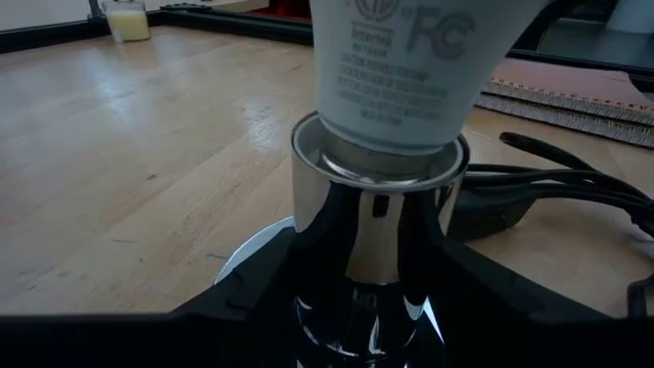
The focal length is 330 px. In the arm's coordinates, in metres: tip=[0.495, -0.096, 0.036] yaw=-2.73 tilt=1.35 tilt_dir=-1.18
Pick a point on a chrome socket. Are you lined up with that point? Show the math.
Chrome socket: at (378, 221)
Going straight down, the gripper lands at: (344, 313)
Gap right in the image: about -0.002 m
Gap up in the image: about -0.025 m, ignoring height (the point only appears above the landing spot because of the viewpoint)
Image right, in the arm's axes = (cos(yaw), sin(yaw)) = (cos(-2.73), sin(-2.73)) = (-0.916, -0.400)
Image up, in the arm's axes = (-sin(yaw), cos(yaw)) = (0.400, -0.916)
Move = gap right * image right + gap up * image up = -0.002 * (-0.916, -0.400) + (-0.025) * (0.400, -0.916) = (-0.008, 0.024) m
Target = tip + move = (0.495, -0.096) + (-0.008, 0.024) = (0.487, -0.072) m
Distance to move = sqrt((-0.008)^2 + 0.024^2) = 0.025 m
Lined up (within 0.02 m)? 0.025 >= 0.02, so no
